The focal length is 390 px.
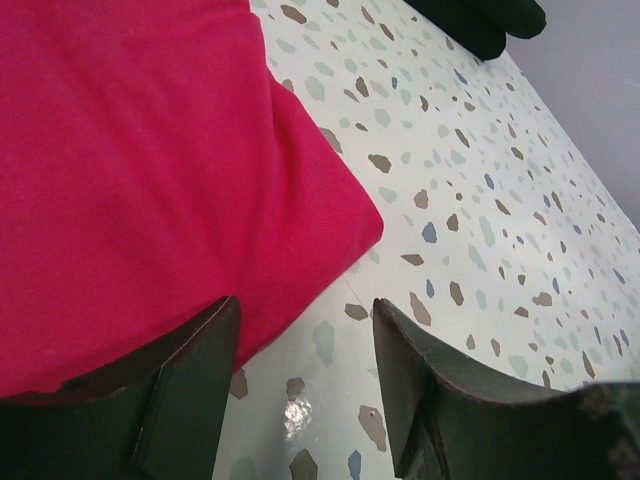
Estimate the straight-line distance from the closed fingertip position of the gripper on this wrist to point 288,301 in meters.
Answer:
0.018

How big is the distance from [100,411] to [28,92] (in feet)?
0.443

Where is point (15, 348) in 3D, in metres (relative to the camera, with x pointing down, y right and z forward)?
(0.030, -0.089, 0.110)

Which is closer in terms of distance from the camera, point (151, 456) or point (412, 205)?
point (151, 456)

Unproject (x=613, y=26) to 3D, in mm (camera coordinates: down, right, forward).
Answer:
(-282, 373, 502)

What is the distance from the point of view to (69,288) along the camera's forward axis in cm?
12.4

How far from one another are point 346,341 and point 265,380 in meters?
0.045

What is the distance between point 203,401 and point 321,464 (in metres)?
0.071

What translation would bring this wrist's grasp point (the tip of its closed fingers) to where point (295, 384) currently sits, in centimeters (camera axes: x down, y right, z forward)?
(3.3, -0.4, 1.0)

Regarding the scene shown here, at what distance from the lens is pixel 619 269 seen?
42.8 cm

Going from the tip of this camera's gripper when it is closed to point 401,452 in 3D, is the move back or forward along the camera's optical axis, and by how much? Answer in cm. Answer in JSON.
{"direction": "back", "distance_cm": 4.9}

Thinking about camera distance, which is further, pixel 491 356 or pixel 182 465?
pixel 491 356

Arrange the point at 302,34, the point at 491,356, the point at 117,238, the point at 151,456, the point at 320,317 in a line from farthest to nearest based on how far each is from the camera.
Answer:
1. the point at 302,34
2. the point at 491,356
3. the point at 320,317
4. the point at 117,238
5. the point at 151,456

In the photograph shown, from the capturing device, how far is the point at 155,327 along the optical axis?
5.30 inches

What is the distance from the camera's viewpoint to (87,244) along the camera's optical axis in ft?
0.432

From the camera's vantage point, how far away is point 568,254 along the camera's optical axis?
1.209 feet

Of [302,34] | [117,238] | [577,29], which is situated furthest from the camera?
[577,29]

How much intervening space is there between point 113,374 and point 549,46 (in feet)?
2.198

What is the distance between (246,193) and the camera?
0.172 metres

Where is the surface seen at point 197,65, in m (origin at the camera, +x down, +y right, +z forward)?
(-0.086, -0.062, 0.187)

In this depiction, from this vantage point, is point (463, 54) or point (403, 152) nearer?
point (403, 152)

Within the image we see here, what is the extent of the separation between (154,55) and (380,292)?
0.519 feet

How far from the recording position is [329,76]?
26.9cm

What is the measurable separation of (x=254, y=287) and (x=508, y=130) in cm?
37.3

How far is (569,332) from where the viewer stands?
305mm

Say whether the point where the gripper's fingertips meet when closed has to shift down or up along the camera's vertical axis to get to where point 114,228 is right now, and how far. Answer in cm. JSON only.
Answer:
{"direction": "up", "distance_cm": 3.0}

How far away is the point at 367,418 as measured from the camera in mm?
170
